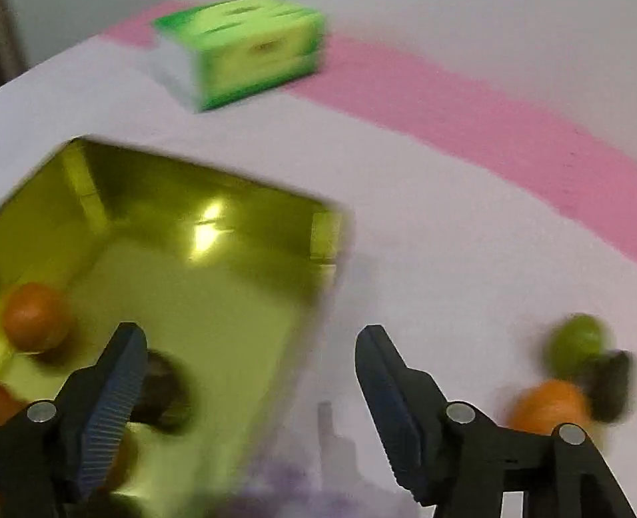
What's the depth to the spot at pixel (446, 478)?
about 6.8 cm
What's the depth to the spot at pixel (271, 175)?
about 27.6 cm
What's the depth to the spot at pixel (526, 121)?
about 35.4 cm
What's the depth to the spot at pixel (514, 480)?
about 7.0 cm
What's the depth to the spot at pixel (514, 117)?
about 35.5 cm
